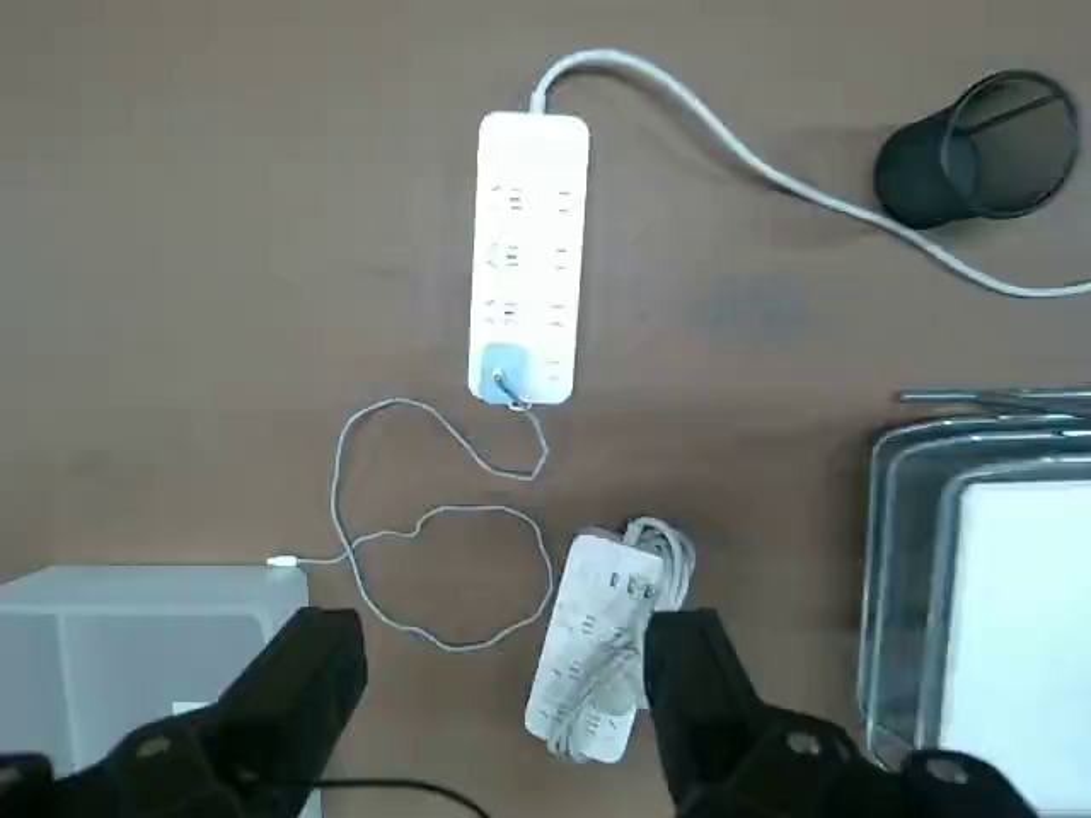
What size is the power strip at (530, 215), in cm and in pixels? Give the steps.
Actual span ≈ 20.9 cm
Edges: (521, 399), (535, 115)
Span in pixels = √((535 - 521)² + (399 - 115)²) = 284 px
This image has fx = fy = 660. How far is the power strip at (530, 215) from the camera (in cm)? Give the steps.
Depth = focal length × actual span / span in pixels = 660 × 20.9 / 284 = 48.6 cm
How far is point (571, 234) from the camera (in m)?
0.493
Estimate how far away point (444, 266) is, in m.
0.517
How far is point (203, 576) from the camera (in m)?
0.531
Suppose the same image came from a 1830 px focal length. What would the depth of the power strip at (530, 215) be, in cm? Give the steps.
Depth = focal length × actual span / span in pixels = 1830 × 20.9 / 284 = 134.7 cm
